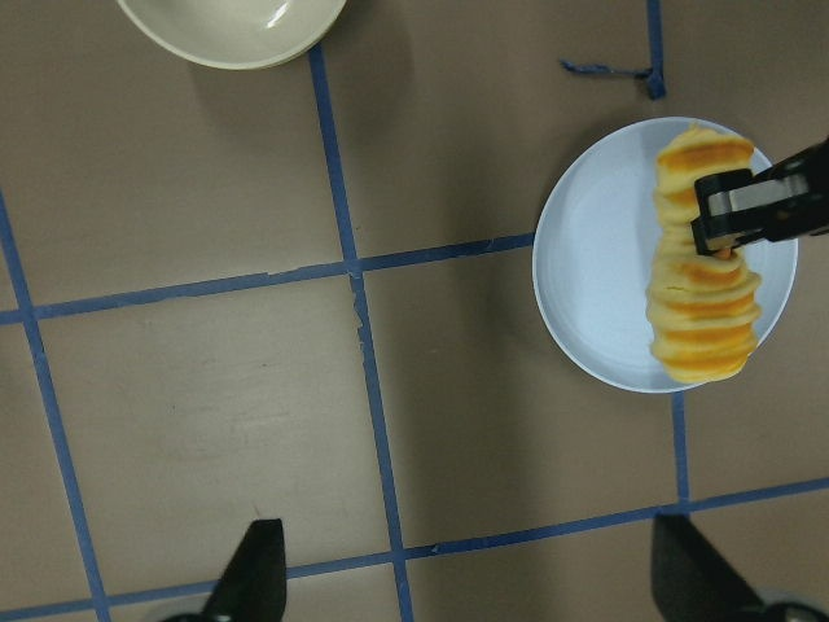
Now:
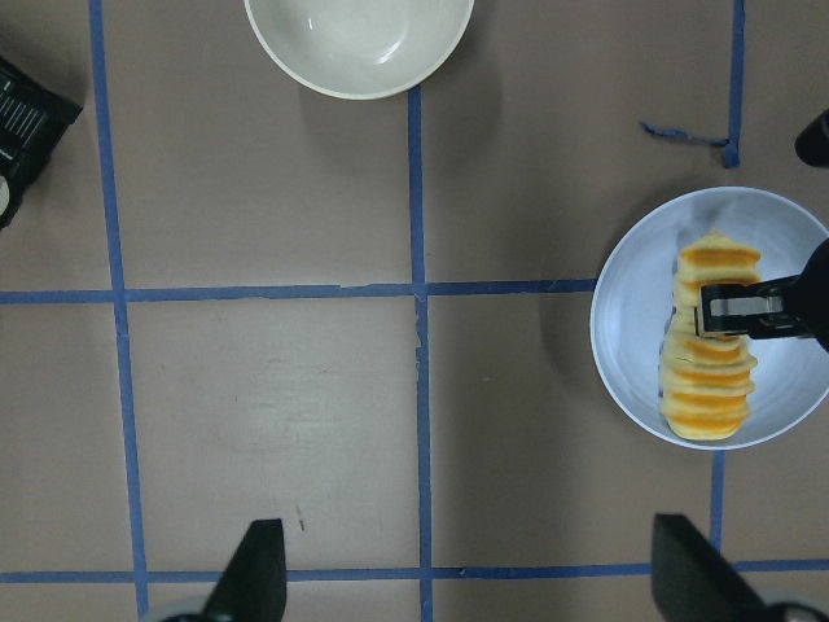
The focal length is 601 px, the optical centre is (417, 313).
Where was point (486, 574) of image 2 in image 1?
[460, 547]
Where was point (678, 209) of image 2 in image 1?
[608, 147]
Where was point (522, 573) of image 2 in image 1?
[496, 540]
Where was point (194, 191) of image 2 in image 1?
[93, 190]
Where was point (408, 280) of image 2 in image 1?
[339, 258]
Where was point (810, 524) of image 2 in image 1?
[773, 451]
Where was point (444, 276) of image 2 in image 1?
[377, 249]
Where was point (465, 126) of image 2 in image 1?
[376, 86]
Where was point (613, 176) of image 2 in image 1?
[538, 123]
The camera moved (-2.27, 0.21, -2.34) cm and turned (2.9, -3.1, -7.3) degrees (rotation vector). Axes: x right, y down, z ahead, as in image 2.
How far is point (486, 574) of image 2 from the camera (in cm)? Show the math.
Match in image 1: (460, 547)
Lens distortion: small
Without the rotation = (460, 547) rotated by (-2.9, 3.1, 7.3) degrees = (461, 590)
Shift in x = 461 - 486 = -25 px
Pixels from centre = 461 - 417 = 44 px
Depth = (focal length * move right - pixels from centre * move ahead) / shift = (601 * (-2.27) - 44 * (-2.34)) / (-25) = (-1364.27 - (-102.96)) / (-25) = -1261.31 / (-25) = 50.5 cm
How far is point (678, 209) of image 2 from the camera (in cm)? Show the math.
Match in image 1: (608, 147)
Lens distortion: small
Without the rotation = (608, 147) rotated by (-2.9, 3.1, 7.3) degrees = (660, 204)
Shift in x = 660 - 678 = -18 px
Pixels from centre = 660 - 417 = 243 px
Depth = (focal length * move right - pixels from centre * move ahead) / shift = (601 * (-2.27) - 243 * (-2.34)) / (-18) = (-1364.27 - (-568.62)) / (-18) = -795.65 / (-18) = 44.2 cm
